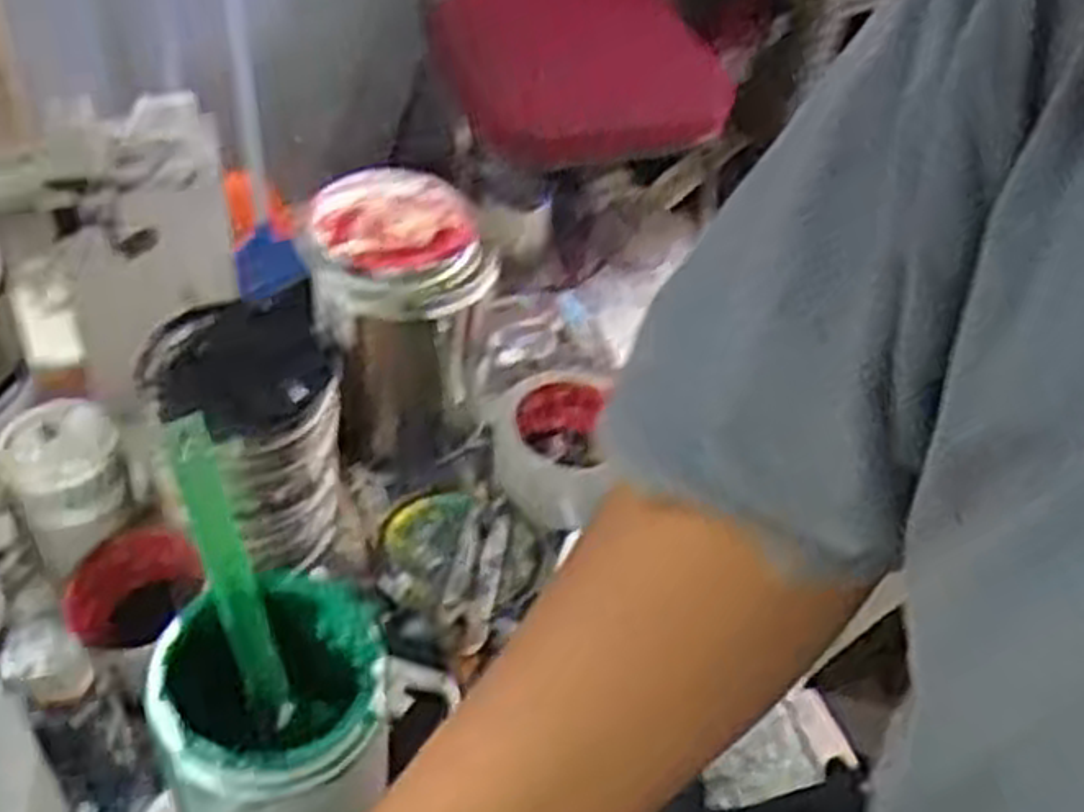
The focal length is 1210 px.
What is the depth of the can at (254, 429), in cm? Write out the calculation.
Endpoints: (297, 284), (297, 568)
Real size ≈ 16.0 cm
Apparent size = 568 - 284 = 284 px
Distance = focal length × real size / apparent size = 1210 × 16.0 / 284 = 68.2 cm
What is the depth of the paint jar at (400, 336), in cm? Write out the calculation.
Endpoints: (379, 167), (436, 460)
Real size ≈ 19.1 cm
Apparent size = √((436 - 379)² + (460 - 167)²) = 298 px
Distance = focal length × real size / apparent size = 1210 × 19.1 / 298 = 77.6 cm
